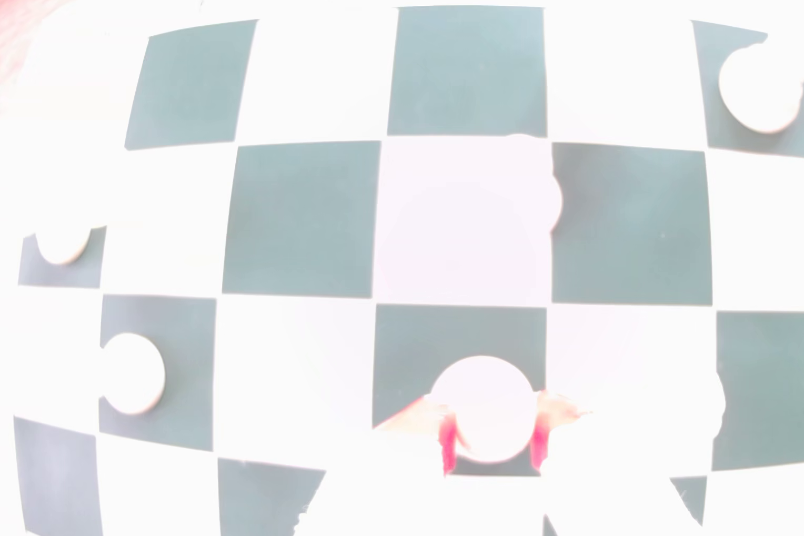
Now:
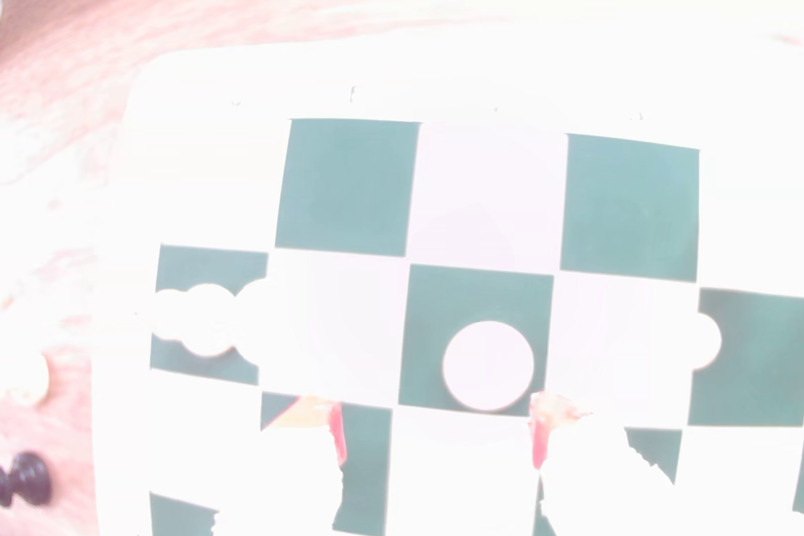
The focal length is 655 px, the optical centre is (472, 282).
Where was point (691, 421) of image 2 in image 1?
[553, 298]
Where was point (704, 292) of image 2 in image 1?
[557, 148]
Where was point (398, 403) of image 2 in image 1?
[222, 292]
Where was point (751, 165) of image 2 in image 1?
[606, 19]
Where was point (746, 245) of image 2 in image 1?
[606, 98]
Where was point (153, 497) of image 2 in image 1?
[17, 420]
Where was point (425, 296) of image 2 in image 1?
[250, 177]
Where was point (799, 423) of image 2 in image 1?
[704, 301]
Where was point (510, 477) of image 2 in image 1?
[340, 370]
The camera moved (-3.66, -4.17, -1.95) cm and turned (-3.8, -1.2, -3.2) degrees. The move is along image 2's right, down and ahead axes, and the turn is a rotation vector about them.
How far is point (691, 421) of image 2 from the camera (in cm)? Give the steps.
Match in image 1: (553, 298)
Lens distortion: too large to triangulate
Estimated depth ~ 15.9 cm
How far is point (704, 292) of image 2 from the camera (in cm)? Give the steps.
Match in image 1: (557, 148)
Lens distortion: too large to triangulate
Estimated depth ~ 16.2 cm
